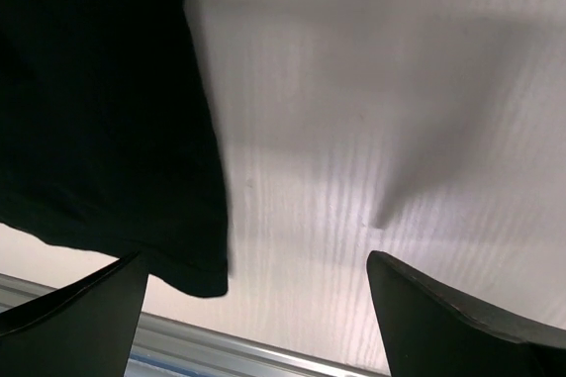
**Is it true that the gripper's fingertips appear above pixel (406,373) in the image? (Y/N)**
Y.

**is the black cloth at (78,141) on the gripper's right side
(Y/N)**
N.

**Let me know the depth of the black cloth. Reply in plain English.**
That's 16.5 centimeters.

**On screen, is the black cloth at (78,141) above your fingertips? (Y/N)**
Y.

